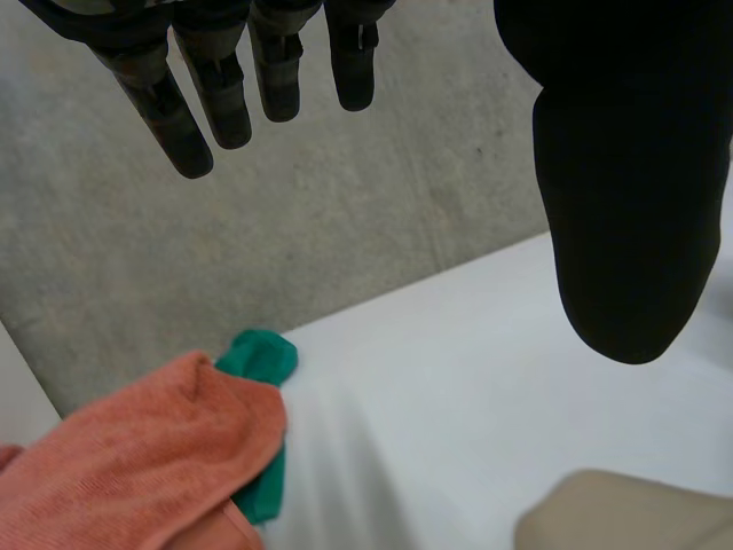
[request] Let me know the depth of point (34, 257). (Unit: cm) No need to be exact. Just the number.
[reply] 55
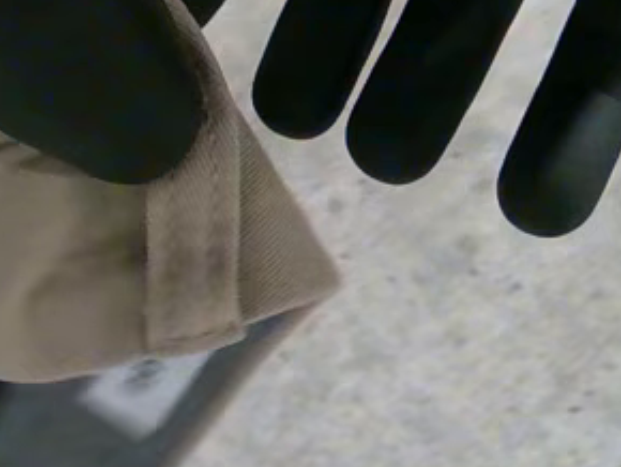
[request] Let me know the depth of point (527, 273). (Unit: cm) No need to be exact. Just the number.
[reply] 63
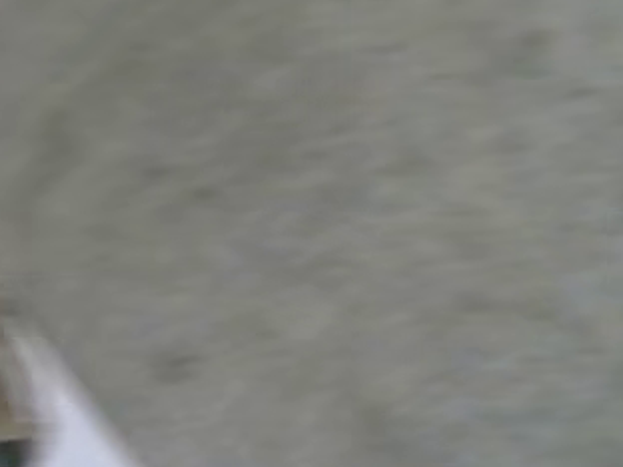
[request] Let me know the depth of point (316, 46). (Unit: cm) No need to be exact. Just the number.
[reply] 54
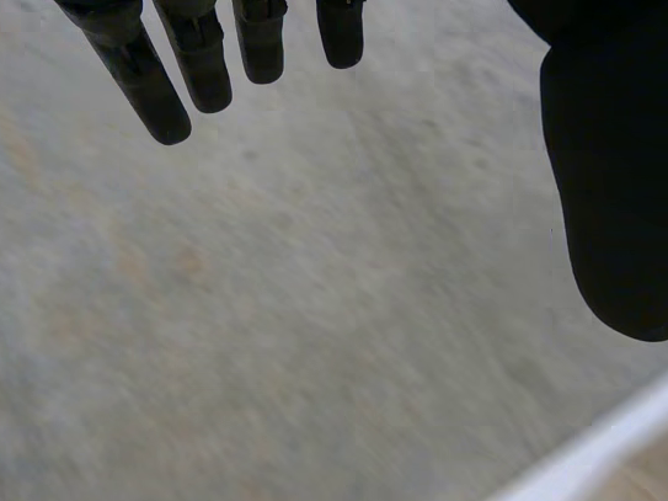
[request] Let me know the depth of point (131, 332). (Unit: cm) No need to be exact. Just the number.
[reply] 52
